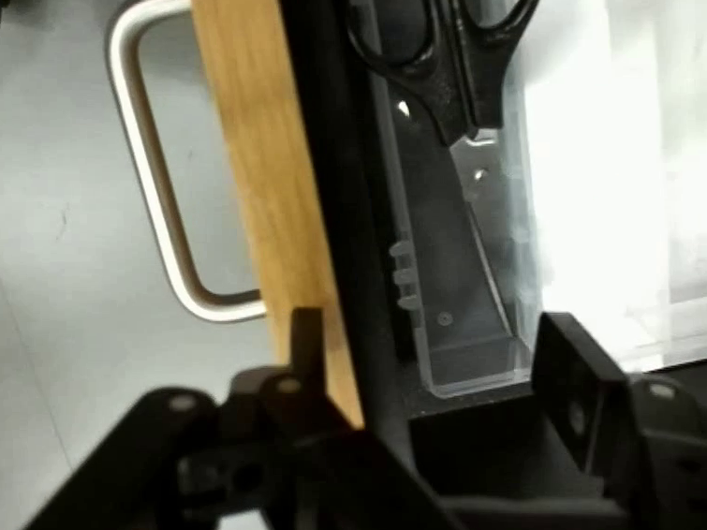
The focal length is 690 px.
1. Could you figure out which of the point at (316, 372) and the point at (66, 100) is farther away?
The point at (66, 100) is further away.
2. Could you figure out which of the point at (288, 125) and the point at (213, 366) is farther away?
The point at (213, 366) is further away.
3. Estimate how far from the lens the point at (154, 361) is. In millimeters, please.
The camera is 1049 mm from the point at (154, 361).
4. Looking at this photo, what's the depth of the point at (109, 251), in millimeters?
Approximately 993 mm.
5. Could you estimate how far the point at (29, 290) is from the camera, in millimeters?
It's 1001 mm away.
6. The point at (66, 100) is how far from the point at (213, 366), in millimeters?
Around 442 mm.
7. Checking: how far is the point at (316, 372) from the point at (29, 290), in millimeters?
It's about 991 mm.
